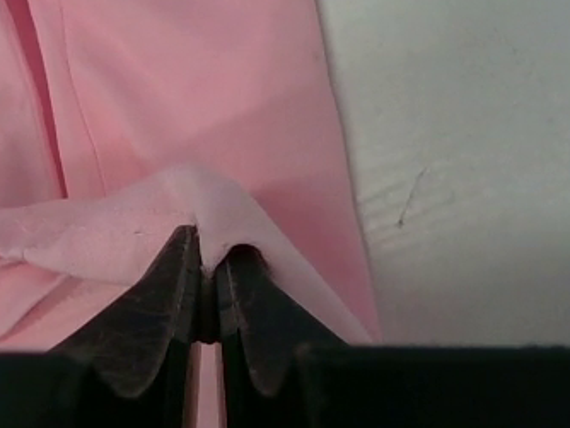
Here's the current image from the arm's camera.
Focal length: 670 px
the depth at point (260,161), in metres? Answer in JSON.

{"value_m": 0.238}

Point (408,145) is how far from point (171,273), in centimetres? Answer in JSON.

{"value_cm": 13.9}

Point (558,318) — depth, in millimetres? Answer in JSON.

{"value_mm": 220}

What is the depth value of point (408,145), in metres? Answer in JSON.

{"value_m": 0.233}

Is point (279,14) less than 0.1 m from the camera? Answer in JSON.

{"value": false}

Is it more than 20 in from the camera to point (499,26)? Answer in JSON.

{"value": false}

